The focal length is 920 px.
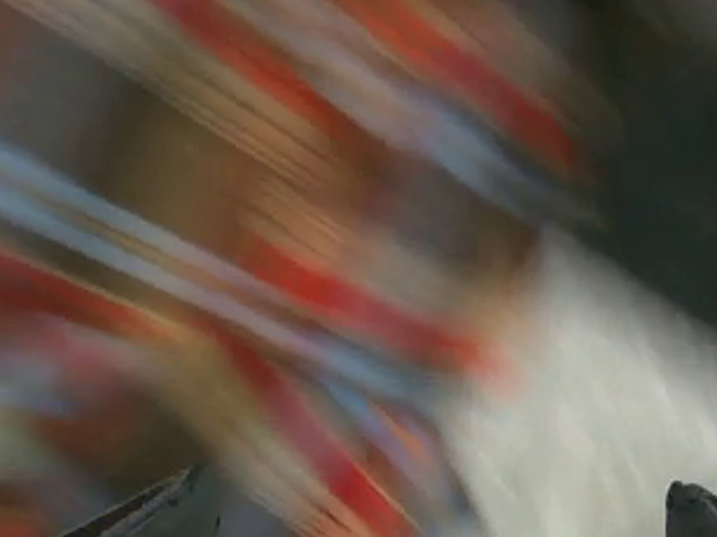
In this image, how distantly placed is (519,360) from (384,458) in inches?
3.34

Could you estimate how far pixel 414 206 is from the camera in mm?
402

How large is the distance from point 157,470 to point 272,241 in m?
0.098

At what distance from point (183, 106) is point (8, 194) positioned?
7.0 centimetres

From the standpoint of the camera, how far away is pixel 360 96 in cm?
39.1

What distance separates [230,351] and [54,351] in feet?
0.205

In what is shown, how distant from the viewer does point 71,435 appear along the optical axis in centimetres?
32.7

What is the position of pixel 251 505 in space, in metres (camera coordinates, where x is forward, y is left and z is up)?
(0.356, 0.042, -0.093)

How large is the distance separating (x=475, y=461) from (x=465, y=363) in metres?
0.045

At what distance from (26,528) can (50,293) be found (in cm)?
8.1

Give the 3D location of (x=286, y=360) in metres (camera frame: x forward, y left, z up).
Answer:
(0.368, 0.028, -0.037)

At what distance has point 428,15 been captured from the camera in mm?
403

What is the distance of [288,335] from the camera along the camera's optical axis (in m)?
0.369

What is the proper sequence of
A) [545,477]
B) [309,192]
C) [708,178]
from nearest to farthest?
[708,178] < [309,192] < [545,477]

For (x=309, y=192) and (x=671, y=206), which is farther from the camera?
(x=309, y=192)

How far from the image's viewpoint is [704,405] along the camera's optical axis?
0.488 metres

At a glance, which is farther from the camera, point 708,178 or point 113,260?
point 113,260

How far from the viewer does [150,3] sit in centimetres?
34.9

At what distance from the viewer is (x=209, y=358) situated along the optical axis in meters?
0.352

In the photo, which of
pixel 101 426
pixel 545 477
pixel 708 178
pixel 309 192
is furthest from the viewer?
pixel 545 477

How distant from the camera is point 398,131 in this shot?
0.400 metres

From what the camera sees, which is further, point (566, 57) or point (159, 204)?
point (566, 57)

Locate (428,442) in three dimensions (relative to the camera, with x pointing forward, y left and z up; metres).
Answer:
(0.397, -0.031, -0.077)
